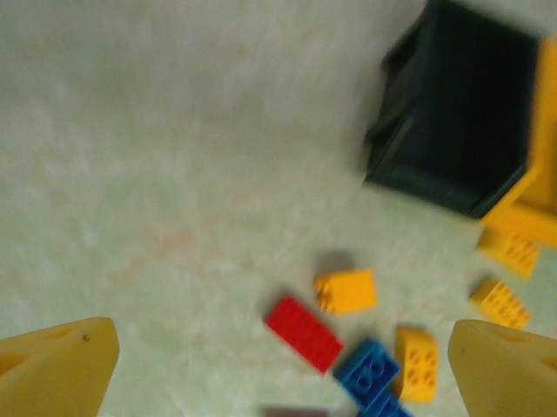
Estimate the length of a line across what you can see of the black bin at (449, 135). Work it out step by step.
Physical span ≈ 17.6 cm
Opposite edges: (425, 199), (489, 17)
Span in pixels = √((489 − 425)² + (199 − 17)²) = 193 px
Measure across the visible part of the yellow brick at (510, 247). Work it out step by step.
Physical span ≈ 3.4 cm
Opposite edges: (501, 264), (518, 234)
Span in pixels = √((518 − 501)² + (264 − 234)²) = 34 px
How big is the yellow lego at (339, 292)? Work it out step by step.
Physical span ≈ 4.9 cm
Opposite edges: (317, 297), (374, 286)
Span in pixels = √((374 − 317)² + (297 − 286)²) = 58 px
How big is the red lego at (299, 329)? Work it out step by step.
Physical span ≈ 6.6 cm
Opposite edges: (275, 307), (334, 360)
Span in pixels = √((334 − 275)² + (360 − 307)²) = 79 px
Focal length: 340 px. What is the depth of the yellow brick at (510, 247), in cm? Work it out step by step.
Distance = focal length × physical span ÷ span in pixels = 340 × 3.4 ÷ 34 = 34.0 cm
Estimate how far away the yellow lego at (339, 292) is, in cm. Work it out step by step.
Distance = focal length × physical span ÷ span in pixels = 340 × 4.9 ÷ 58 = 28.7 cm
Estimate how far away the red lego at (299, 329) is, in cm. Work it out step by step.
Distance = focal length × physical span ÷ span in pixels = 340 × 6.6 ÷ 79 = 28.4 cm
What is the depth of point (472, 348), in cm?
8.3
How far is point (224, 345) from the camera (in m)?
0.284
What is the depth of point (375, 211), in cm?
33.5
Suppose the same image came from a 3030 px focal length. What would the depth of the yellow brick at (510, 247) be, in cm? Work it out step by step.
Distance = focal length × physical span ÷ span in pixels = 3030 × 3.4 ÷ 34 = 303.0 cm
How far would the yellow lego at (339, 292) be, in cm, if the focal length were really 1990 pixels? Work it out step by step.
Distance = focal length × physical span ÷ span in pixels = 1990 × 4.9 ÷ 58 = 168.1 cm
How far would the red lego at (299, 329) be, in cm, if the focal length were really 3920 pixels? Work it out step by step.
Distance = focal length × physical span ÷ span in pixels = 3920 × 6.6 ÷ 79 = 327.5 cm
